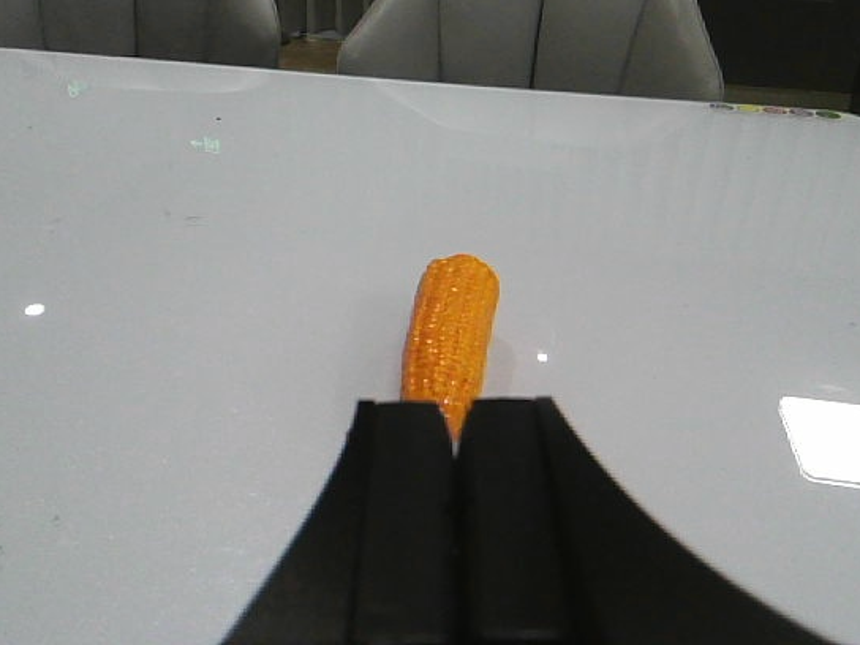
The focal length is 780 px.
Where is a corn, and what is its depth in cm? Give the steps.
Position in the image: (449, 328)
Endpoints: (406, 337), (487, 353)
Size in pixels = sqrt((487 - 406)^2 + (353 - 337)^2) = 83 px
True size ≈ 4.1 cm
Depth = focal length * true size / size in pixels = 780 * 4.1 / 83 = 38.5 cm
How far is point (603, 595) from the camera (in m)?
0.074
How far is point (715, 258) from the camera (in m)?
0.544
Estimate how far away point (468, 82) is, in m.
1.040
